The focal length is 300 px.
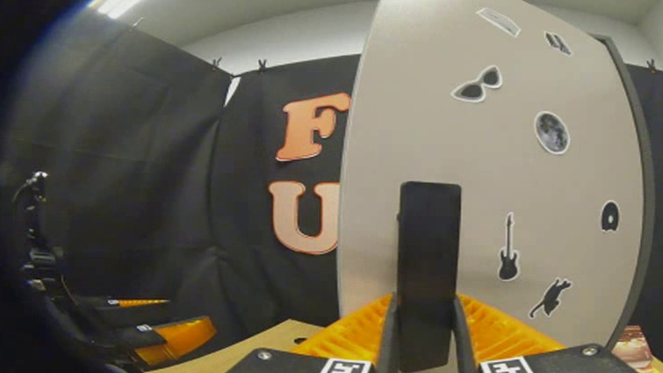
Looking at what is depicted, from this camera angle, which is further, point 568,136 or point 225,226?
point 225,226

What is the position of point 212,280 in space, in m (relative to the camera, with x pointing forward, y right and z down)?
(1.253, -0.610, 0.493)

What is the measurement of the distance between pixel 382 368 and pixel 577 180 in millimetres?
281

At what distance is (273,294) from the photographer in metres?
1.17

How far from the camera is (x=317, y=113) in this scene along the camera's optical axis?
1169 mm

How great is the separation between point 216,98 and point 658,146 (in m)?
2.00

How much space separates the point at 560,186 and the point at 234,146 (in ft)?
4.39

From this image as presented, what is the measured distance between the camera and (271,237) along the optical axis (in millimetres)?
1183

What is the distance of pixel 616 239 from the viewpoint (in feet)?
0.70

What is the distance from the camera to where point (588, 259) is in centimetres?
20.8

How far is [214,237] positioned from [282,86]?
0.86 metres

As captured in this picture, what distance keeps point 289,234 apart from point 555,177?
1.03 meters

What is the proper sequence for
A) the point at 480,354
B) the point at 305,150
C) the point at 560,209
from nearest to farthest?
the point at 480,354, the point at 560,209, the point at 305,150

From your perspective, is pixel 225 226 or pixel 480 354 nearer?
pixel 480 354

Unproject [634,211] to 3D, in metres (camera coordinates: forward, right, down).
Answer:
(0.218, 0.388, 0.040)

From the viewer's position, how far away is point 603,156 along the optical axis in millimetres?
221

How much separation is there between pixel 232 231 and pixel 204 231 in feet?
0.54

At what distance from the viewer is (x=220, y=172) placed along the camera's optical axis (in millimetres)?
1334

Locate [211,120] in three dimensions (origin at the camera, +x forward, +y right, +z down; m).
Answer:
(1.369, -0.643, -0.370)

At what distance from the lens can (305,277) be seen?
109.8 centimetres

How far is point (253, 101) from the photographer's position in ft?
4.45

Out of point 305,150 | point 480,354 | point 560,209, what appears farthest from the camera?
point 305,150

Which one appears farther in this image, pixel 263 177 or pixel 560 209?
pixel 263 177
